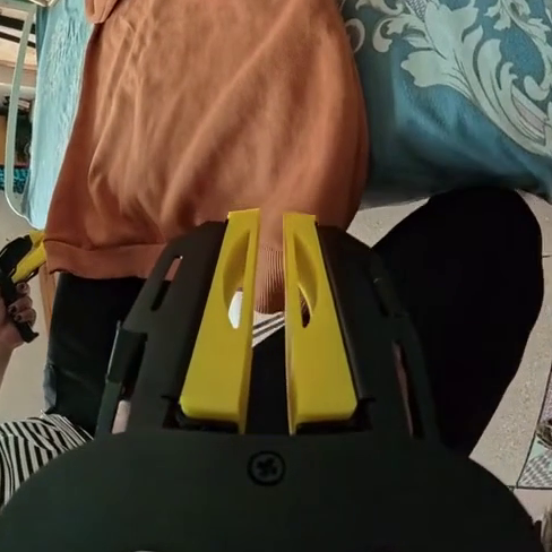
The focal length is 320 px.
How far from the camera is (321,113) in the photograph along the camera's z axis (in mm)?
206

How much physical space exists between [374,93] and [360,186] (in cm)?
7.0

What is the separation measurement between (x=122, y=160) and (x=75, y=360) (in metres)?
0.31

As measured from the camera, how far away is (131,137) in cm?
39.7

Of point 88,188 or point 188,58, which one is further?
point 88,188

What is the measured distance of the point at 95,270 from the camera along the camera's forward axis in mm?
458

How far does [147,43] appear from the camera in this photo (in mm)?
356

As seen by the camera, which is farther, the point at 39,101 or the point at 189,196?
the point at 39,101

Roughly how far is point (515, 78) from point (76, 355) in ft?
1.92

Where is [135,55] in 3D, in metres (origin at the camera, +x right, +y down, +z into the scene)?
(-0.216, -0.327, 0.376)

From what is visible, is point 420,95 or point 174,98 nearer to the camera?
point 420,95

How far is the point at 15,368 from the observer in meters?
2.55

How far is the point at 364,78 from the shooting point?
199 millimetres

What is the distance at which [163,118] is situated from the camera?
1.128 ft

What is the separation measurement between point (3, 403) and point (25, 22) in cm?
351.5

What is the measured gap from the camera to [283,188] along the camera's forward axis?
245 mm

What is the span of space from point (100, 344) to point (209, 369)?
43.8cm

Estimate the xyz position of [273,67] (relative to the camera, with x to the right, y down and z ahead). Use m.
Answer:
(-0.001, -0.168, 0.221)

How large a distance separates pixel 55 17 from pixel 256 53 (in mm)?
1200

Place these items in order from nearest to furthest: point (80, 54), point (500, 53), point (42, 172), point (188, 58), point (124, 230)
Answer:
point (500, 53) → point (188, 58) → point (124, 230) → point (80, 54) → point (42, 172)

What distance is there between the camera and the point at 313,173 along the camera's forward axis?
0.722ft

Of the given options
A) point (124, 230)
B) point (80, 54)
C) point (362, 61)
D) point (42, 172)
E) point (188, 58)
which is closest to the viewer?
point (362, 61)

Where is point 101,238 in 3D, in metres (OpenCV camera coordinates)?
(-0.283, -0.054, 0.465)
